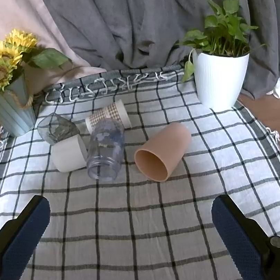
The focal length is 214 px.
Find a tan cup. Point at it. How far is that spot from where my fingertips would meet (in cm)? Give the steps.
Where the fingertips would meet: pixel (131, 196), depth ≈ 12.9 cm
Tan cup: pixel (162, 151), depth ≈ 35.3 cm
Ahead = object depth − fingertip depth = 35.3 − 12.9 = 22.4 cm
Right of the fingertips ≈ 5.3 cm
Down from the fingertips ≈ -1.3 cm
Straight-line distance = √(ahead² + right² + down²) = √(22.4² + 5.3² + (-1.3)²) = 23.1 cm
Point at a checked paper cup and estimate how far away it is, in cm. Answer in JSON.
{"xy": [108, 114], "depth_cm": 46.3}
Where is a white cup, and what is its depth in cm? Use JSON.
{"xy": [69, 156], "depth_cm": 40.1}
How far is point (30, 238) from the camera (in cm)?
8.5
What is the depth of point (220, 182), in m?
0.363
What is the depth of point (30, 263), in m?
0.297
